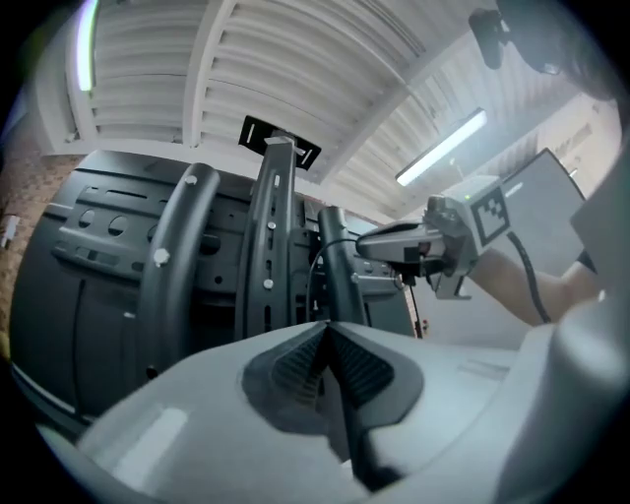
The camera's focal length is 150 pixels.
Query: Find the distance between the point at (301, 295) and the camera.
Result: 0.202 metres
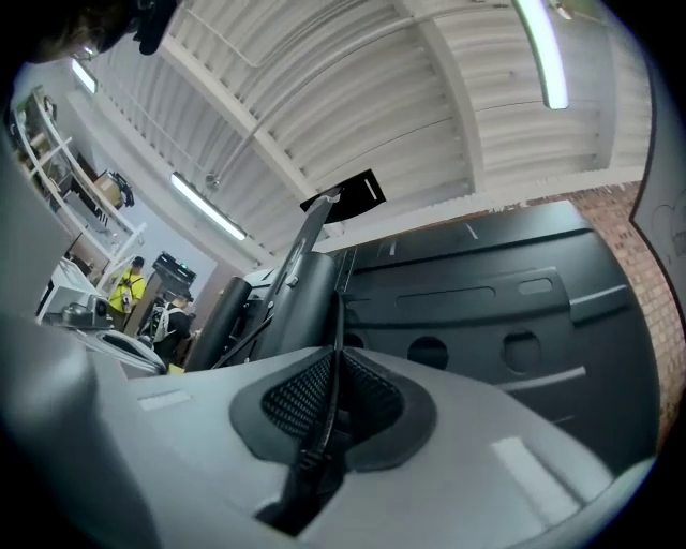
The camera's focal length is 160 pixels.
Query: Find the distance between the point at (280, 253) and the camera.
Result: 2.656 metres
